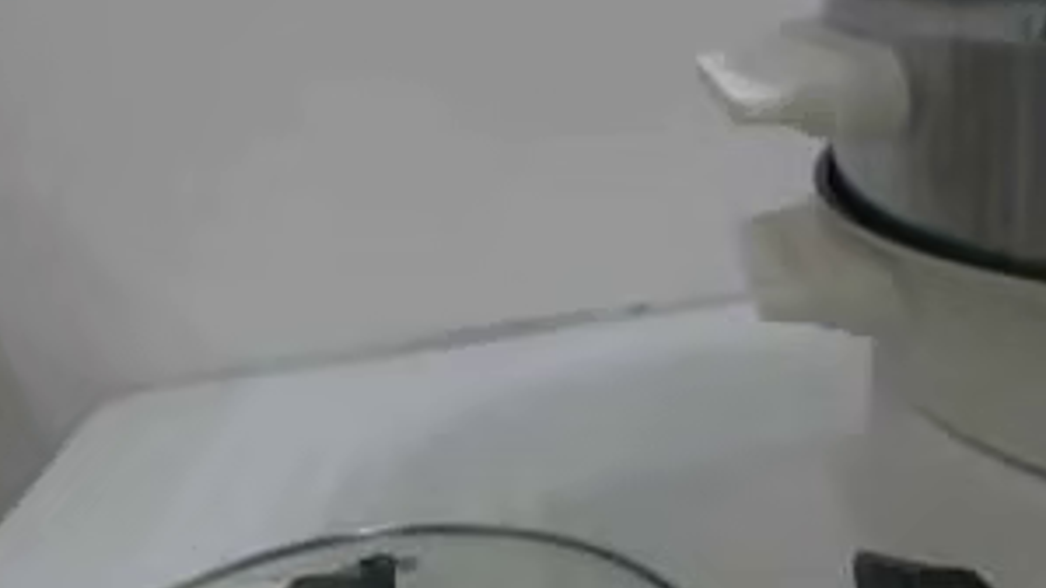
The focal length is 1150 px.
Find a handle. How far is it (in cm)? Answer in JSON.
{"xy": [816, 82], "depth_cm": 30.1}
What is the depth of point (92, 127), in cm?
64.6
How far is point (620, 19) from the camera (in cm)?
63.1
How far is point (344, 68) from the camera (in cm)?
63.8
